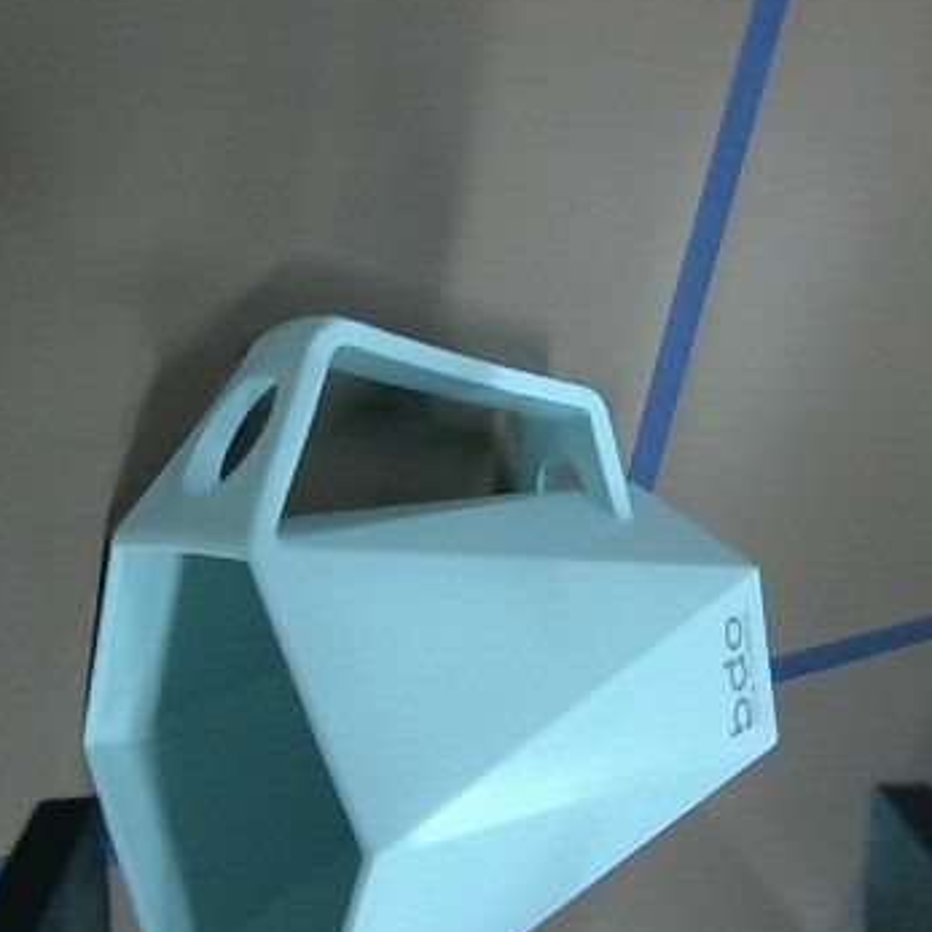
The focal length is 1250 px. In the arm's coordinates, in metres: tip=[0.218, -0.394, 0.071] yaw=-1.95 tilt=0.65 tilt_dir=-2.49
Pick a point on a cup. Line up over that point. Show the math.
Cup: at (431, 745)
Going straight down, the gripper lands at: (443, 783)
Error right in the image ≈ 0.001 m
Error up in the image ≈ 0.002 m
Image right, in the arm's axes = (cos(yaw), sin(yaw)) = (cos(-1.95), sin(-1.95)) = (-0.370, -0.929)
Image up, in the arm's axes = (-sin(yaw), cos(yaw)) = (0.929, -0.370)
Move = error right · image right + error up · image up = 0.001 · (-0.370, -0.929) + 0.002 · (0.929, -0.370) = (0.001, -0.002) m
Target = tip + move = (0.218, -0.394) + (0.001, -0.002) = (0.219, -0.396) m
Length of the move = √(0.001² + (-0.002)²) = 0.002 m
Already lined up (within 0.02 m)? 0.002 < 0.02, so yes
